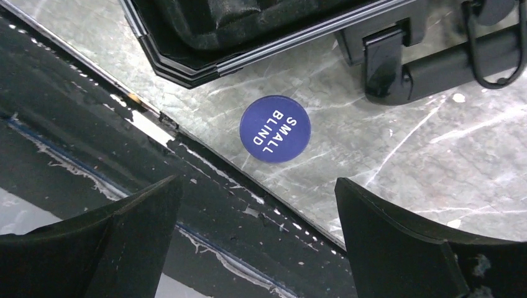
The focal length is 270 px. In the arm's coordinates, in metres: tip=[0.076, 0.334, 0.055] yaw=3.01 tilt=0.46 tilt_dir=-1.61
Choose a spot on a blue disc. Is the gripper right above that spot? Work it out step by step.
Blue disc: pixel (275, 125)
Where the gripper would land: (263, 150)
Gap right in the picture ≈ 0.009 m
Gap up in the picture ≈ 0.018 m
Picture right, in the arm's axes = (cos(yaw), sin(yaw)) = (cos(3.01), sin(3.01)) = (-0.991, 0.131)
Picture up, in the arm's axes = (-sin(yaw), cos(yaw)) = (-0.131, -0.991)
Move = gap right * picture right + gap up * picture up = 0.009 * (-0.991, 0.131) + 0.018 * (-0.131, -0.991) = (-0.011, -0.017) m
Goal = tip + move = (0.076, 0.334) + (-0.011, -0.017) = (0.065, 0.317) m
Length of the move = sqrt((-0.011)^2 + (-0.017)^2) = 0.02025 m
Lined up (within 0.02 m)? 0.02025 >= 0.02, so no
